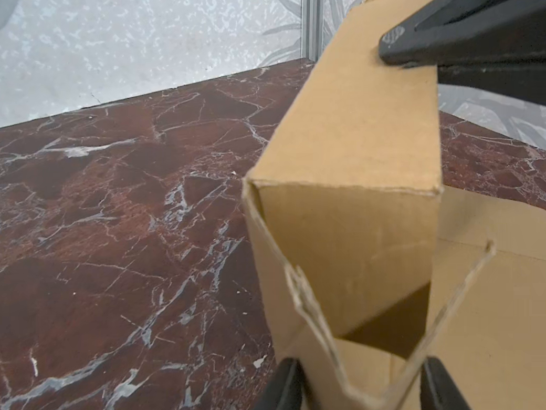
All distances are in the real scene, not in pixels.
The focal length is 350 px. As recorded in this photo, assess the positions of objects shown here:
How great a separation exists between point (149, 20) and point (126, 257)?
381 mm

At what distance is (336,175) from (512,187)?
38.1 centimetres

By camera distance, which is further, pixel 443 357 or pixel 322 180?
pixel 443 357

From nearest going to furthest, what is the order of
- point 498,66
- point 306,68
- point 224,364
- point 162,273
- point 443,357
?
point 498,66 < point 443,357 < point 224,364 < point 162,273 < point 306,68

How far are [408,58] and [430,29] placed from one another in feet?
0.040

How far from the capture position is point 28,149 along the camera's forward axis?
0.442 m

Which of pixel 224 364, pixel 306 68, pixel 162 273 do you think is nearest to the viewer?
pixel 224 364

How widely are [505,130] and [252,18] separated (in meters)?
0.481

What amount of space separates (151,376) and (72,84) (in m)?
0.428

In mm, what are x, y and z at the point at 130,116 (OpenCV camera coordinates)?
(-169, -106, 499)

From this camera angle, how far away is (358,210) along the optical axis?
77 mm

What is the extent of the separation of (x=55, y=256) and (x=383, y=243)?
301 mm

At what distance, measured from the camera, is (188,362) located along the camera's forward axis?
0.793 feet

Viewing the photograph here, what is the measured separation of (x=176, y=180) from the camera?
15.39 inches

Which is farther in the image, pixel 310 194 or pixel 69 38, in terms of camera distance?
pixel 69 38

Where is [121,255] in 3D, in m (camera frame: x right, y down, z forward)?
(-0.110, 0.034, 0.315)

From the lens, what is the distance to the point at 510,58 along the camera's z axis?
9.5 cm

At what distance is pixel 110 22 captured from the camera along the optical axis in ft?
1.735

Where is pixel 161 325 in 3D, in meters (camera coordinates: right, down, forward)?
(-0.067, 0.072, 0.264)

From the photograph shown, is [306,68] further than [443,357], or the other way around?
[306,68]

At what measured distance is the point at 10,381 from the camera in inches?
9.70

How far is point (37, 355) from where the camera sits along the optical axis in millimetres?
257

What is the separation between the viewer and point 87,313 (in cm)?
27.6
